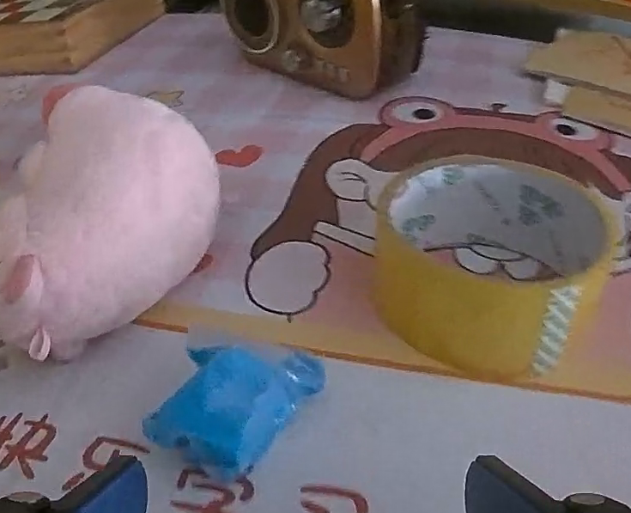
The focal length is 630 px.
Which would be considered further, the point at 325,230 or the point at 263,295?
the point at 325,230

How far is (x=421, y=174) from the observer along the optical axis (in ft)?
0.803

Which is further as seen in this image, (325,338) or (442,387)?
(325,338)

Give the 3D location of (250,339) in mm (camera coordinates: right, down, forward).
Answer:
(-24, 31, 236)

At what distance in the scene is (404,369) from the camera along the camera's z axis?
222 millimetres

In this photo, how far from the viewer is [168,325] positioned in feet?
0.797

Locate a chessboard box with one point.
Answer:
(51, 13)

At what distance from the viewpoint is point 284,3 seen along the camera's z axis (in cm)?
38.0

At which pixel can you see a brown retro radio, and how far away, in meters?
[320,17], 0.360 meters

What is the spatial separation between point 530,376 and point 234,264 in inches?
5.06

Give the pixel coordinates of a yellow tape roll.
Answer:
(493, 261)

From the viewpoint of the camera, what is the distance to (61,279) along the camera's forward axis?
0.659 ft

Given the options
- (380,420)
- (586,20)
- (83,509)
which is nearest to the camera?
(83,509)

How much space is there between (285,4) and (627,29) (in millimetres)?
299

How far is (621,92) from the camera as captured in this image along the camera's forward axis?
0.379 metres

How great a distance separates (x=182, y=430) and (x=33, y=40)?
392 mm

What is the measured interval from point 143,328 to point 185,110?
190 mm

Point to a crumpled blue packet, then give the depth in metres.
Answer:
(234, 400), 0.185 metres

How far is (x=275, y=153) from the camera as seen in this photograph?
0.340m

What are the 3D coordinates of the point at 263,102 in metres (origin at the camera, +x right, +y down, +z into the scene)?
(-0.031, -0.095, 0.389)

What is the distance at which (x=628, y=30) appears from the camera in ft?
1.554

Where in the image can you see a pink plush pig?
(101,231)
